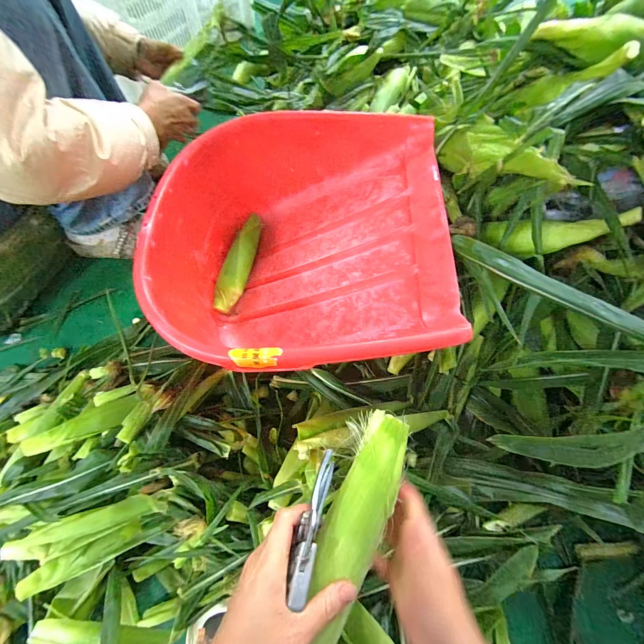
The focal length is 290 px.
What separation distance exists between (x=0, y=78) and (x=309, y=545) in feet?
1.790

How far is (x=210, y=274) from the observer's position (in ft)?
1.983

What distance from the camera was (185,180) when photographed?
510 mm

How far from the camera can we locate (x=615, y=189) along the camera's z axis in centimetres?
40.1

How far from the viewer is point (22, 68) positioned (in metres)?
0.321

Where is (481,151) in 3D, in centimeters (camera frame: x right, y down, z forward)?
(22.1, -23.6, 40.7)

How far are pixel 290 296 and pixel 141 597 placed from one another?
0.519 m

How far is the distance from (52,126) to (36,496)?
1.580 feet

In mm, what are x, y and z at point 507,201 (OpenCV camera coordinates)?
(294, -192, 467)

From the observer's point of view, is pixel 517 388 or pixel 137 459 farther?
pixel 517 388

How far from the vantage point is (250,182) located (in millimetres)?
609

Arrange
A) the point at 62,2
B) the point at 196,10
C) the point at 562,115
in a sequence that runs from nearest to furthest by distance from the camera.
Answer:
the point at 562,115, the point at 62,2, the point at 196,10

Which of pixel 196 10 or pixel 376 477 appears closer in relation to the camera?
pixel 376 477

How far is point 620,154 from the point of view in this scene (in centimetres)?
36.5

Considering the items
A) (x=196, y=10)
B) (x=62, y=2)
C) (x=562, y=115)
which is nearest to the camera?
(x=562, y=115)

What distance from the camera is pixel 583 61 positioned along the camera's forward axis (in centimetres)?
40.5

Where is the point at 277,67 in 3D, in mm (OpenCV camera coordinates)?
(-117, -662, 767)

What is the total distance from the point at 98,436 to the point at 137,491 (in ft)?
0.353

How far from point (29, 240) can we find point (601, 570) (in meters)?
1.170

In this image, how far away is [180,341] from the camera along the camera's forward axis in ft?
1.176

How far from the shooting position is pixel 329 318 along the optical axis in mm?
491

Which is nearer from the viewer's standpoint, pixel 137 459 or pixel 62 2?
pixel 137 459

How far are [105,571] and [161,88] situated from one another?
78.7 centimetres
